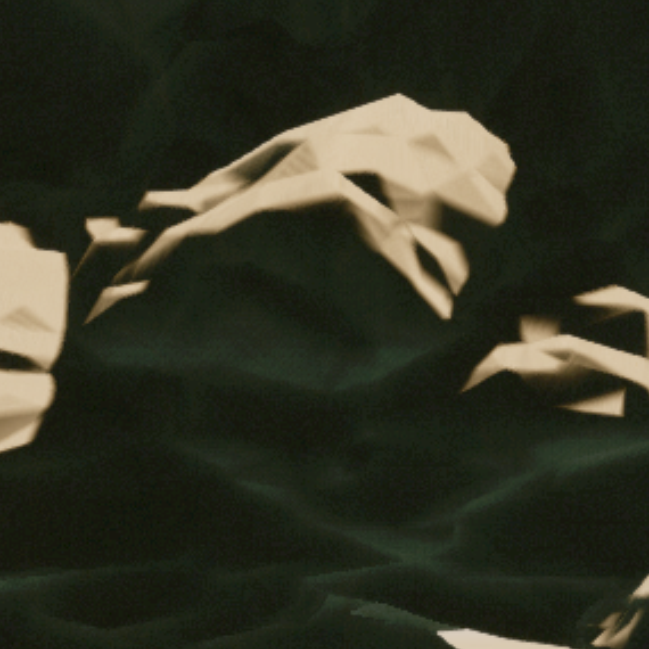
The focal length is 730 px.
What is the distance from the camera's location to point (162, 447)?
14.8 meters

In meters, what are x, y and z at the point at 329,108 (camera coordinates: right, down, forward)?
(0.14, -4.09, 13.67)

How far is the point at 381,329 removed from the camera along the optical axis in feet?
38.7

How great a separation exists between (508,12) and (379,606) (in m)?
23.2

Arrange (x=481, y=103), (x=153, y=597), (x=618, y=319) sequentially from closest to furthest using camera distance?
(x=618, y=319) → (x=481, y=103) → (x=153, y=597)

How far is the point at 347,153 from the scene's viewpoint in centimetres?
1002

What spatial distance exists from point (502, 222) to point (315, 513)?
7.48 metres

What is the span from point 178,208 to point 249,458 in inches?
201

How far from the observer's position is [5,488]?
526 inches

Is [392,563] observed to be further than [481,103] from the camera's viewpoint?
Yes

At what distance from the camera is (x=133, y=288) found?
11973 millimetres

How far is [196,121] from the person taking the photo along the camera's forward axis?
14.2 metres

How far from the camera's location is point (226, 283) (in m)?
11.4

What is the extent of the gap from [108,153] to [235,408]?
632cm

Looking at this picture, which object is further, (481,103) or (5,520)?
(5,520)

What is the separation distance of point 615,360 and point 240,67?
8.40 m

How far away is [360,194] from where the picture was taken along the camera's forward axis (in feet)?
32.3

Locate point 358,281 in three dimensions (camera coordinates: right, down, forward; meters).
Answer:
(0.56, -0.67, 10.94)

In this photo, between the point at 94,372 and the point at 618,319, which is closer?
the point at 618,319

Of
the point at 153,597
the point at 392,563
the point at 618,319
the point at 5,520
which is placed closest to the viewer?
the point at 618,319

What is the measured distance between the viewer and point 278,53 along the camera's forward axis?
14062 millimetres

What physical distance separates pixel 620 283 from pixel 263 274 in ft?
18.8

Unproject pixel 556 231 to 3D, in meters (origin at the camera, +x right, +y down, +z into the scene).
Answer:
(3.86, -1.55, 11.51)
